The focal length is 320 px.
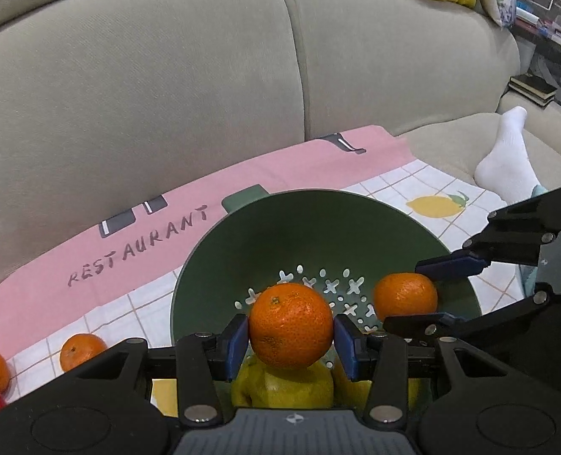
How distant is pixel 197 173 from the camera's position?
1.239 ft

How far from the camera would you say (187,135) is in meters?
0.352

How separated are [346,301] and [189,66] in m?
0.305

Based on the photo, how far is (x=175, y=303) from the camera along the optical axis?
0.539ft

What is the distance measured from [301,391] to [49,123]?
345 millimetres

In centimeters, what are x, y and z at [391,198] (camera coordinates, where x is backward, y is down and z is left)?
(-37.1, -3.7, -13.7)

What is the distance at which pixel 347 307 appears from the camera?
260 millimetres

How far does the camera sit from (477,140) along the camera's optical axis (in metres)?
0.545

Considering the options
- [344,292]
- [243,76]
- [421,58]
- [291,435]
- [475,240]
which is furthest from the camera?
[421,58]

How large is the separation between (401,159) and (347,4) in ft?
0.875

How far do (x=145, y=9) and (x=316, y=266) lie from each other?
13.58 inches

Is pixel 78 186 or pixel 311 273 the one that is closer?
pixel 311 273

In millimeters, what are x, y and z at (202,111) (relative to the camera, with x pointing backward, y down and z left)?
(-352, -139, 93)

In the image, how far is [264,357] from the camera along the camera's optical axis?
139 millimetres

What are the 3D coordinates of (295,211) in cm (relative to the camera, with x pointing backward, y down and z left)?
(-23.8, -1.2, -1.2)

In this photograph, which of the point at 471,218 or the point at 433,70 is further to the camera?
the point at 433,70

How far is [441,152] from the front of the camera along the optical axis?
48.7cm

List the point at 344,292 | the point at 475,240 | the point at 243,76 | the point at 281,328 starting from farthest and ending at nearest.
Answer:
the point at 243,76 > the point at 344,292 > the point at 475,240 > the point at 281,328

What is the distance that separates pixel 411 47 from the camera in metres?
0.482

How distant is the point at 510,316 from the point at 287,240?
0.571 ft

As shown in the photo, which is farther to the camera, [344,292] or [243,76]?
[243,76]

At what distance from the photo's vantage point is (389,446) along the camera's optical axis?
0.048 m

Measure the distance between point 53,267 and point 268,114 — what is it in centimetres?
32.2
